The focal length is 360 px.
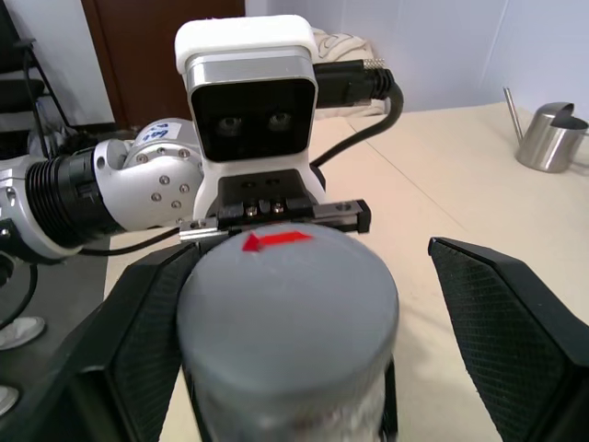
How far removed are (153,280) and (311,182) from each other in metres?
0.105

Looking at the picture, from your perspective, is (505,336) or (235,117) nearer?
(505,336)

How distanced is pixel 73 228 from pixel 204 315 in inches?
7.01

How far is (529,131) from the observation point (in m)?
0.600

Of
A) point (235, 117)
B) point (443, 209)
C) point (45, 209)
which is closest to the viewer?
point (235, 117)

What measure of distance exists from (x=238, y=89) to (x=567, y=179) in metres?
0.645

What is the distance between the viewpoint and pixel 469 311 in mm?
82

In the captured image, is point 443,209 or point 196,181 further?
point 443,209

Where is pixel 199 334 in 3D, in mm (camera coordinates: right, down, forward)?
(-19, 25, 78)

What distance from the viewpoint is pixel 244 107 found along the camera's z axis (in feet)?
0.411

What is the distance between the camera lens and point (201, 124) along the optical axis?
0.428ft

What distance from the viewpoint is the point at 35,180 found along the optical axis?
8.15 inches

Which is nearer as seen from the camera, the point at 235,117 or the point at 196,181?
the point at 235,117

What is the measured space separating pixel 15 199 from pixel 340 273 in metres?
0.201

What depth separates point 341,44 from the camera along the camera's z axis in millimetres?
1189

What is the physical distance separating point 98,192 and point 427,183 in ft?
1.520

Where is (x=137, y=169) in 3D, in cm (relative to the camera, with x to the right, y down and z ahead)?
(-8.7, -2.8, 21.1)

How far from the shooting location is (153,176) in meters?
0.210

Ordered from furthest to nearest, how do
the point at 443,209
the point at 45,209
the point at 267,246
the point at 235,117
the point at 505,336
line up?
1. the point at 443,209
2. the point at 45,209
3. the point at 235,117
4. the point at 267,246
5. the point at 505,336

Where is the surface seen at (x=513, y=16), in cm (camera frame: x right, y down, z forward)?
(49.5, -44.5, 79.8)

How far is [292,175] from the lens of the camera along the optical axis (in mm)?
159

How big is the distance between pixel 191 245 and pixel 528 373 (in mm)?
76

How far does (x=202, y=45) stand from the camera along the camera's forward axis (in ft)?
0.373
